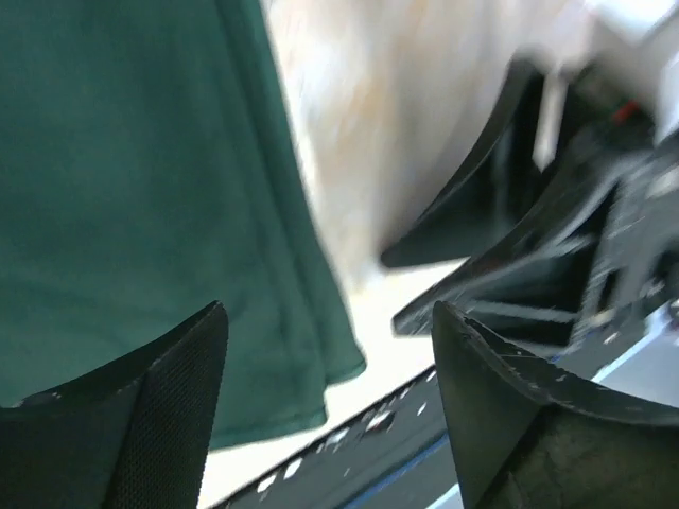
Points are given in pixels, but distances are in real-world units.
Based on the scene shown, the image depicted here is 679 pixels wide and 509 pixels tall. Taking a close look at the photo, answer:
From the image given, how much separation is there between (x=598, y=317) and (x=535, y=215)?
0.190 feet

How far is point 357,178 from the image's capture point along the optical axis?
228 millimetres

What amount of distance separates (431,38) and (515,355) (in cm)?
17.7

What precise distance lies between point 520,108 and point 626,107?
0.146 ft

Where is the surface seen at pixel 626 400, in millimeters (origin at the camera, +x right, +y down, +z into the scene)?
(46, 24, 75)

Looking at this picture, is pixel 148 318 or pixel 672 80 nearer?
pixel 672 80

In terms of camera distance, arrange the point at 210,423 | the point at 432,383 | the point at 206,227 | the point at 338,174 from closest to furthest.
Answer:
the point at 210,423 → the point at 206,227 → the point at 338,174 → the point at 432,383

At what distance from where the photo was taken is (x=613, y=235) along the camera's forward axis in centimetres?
15.8

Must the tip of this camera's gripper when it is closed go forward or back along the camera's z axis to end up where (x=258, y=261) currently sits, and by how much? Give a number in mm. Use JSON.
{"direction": "forward", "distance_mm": 66}

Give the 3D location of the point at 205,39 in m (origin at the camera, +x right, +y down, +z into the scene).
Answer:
(-0.052, -0.082, 0.174)

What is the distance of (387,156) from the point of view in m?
0.233

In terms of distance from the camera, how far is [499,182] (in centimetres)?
21.8

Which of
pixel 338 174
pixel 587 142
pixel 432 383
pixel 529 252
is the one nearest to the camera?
pixel 587 142

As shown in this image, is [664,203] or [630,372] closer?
[664,203]

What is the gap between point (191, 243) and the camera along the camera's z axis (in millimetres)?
197

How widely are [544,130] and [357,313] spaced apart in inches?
5.16

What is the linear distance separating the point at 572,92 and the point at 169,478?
0.597 feet

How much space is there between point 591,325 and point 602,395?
0.435 feet

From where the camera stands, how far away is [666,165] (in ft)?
0.470

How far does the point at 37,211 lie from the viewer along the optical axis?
165 millimetres

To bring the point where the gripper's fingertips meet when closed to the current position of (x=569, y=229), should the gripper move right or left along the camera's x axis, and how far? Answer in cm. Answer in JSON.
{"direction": "right", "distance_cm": 8.2}

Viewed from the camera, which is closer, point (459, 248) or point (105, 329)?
point (105, 329)

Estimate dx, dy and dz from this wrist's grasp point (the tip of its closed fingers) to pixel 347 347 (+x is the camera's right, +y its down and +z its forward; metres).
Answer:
(0.007, 0.033, 0.108)

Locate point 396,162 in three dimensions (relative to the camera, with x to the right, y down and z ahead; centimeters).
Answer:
(2.9, -4.7, 23.7)

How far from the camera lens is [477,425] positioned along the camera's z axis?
0.334 ft

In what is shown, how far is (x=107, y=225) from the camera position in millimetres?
178

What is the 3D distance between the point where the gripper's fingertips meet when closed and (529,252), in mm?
80
